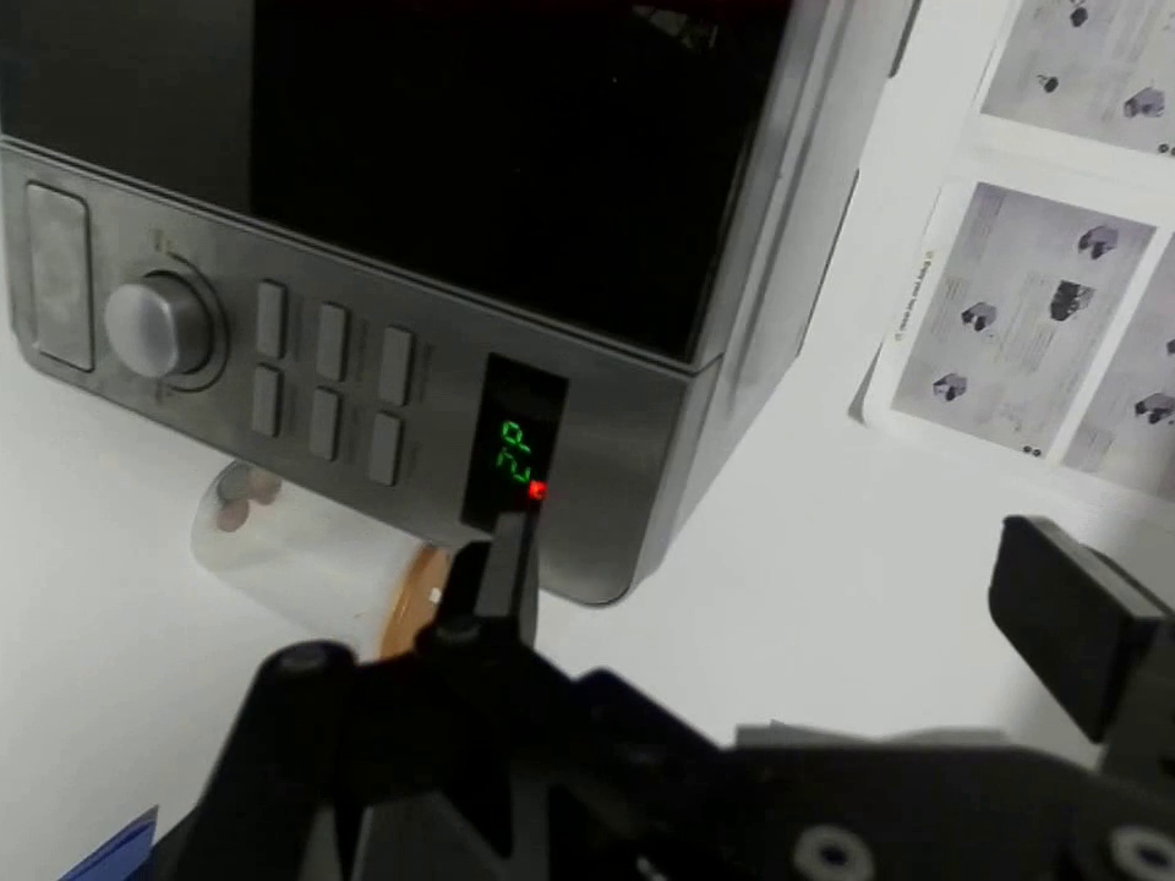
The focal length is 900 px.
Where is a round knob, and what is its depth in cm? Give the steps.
Position in the image: (153, 316)
Edge pixels: (146, 275), (170, 375)
Apparent size = sqrt((170 - 146)^2 + (375 - 275)^2) = 103 px
True size ≈ 3.1 cm
Depth = focal length * true size / apparent size = 900 * 3.1 / 103 = 27.1 cm
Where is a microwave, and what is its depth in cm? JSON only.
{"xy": [420, 234], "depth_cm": 24.3}
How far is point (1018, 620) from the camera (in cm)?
15.7
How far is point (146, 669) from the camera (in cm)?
48.5
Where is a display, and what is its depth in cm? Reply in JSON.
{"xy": [524, 393], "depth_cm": 24.4}
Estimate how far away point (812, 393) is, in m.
0.696
